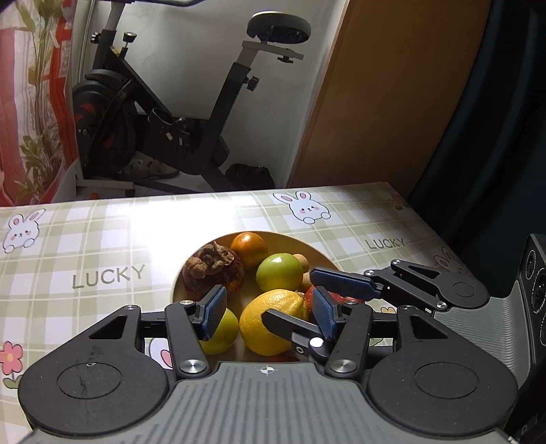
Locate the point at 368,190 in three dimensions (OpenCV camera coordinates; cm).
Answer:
(22.1, -8.9, 52.7)

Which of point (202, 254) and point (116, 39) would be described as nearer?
point (202, 254)

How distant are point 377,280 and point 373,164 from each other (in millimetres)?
474

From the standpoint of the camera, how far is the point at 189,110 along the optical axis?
1097 millimetres

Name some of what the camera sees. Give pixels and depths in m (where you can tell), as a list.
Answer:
- green checked tablecloth (102, 246): 0.271 m
- yellow lemon (256, 327)
- wooden panel (375, 102): 0.464 m
- mangosteen (213, 273): 0.219 m
- yellow-green fruit (224, 330)
- tan bowl (317, 254): 0.306 m

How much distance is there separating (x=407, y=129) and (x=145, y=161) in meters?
1.10

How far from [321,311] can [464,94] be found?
0.61m

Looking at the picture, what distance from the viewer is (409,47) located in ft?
1.19

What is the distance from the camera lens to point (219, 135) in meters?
0.88

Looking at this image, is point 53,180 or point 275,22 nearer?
point 275,22

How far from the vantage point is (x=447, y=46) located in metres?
0.33

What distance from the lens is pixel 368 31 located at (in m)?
0.36

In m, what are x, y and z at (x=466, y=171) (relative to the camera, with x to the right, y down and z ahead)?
(0.457, -0.135, 0.443)

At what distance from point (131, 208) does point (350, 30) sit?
513mm

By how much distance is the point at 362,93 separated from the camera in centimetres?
45.5

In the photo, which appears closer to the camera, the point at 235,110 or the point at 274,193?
the point at 274,193

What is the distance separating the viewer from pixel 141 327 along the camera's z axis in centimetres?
8.5

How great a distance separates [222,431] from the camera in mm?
39
